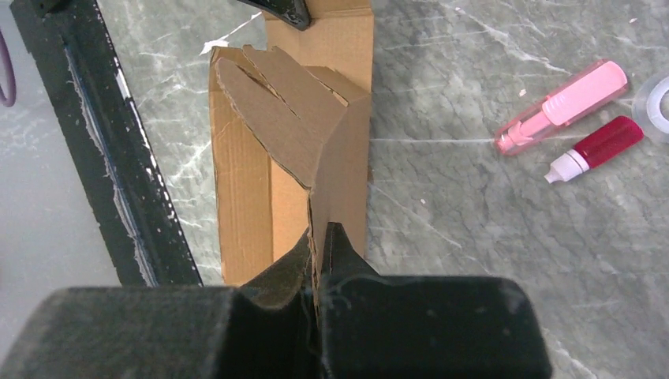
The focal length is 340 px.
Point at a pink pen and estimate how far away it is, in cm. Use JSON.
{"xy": [598, 84], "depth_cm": 22.0}
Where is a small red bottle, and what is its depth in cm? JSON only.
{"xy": [618, 134], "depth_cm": 21.7}
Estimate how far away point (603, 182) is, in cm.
23.6
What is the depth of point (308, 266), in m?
0.094
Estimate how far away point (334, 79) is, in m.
0.234
